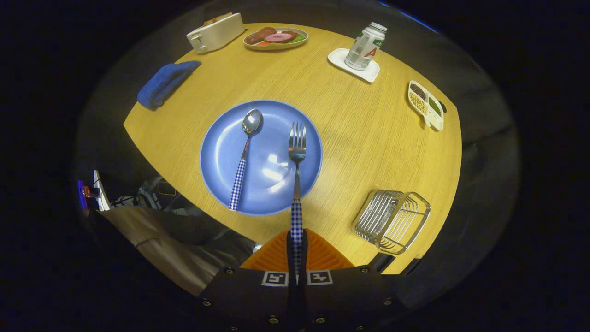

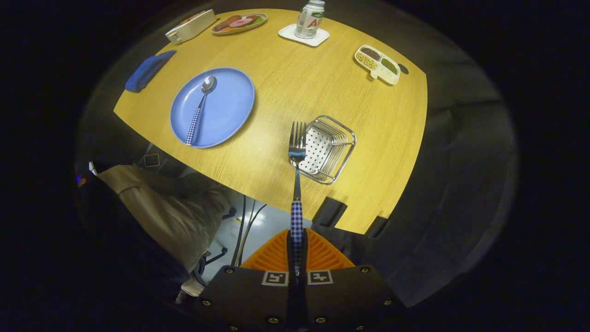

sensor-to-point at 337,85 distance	29.9 cm
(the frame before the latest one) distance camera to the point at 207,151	21.8 cm
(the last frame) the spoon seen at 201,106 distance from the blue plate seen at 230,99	6.8 cm
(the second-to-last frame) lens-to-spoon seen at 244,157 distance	22.7 cm
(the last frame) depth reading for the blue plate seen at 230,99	26.5 cm
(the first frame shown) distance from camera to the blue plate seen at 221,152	23.4 cm
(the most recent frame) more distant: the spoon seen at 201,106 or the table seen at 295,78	the table
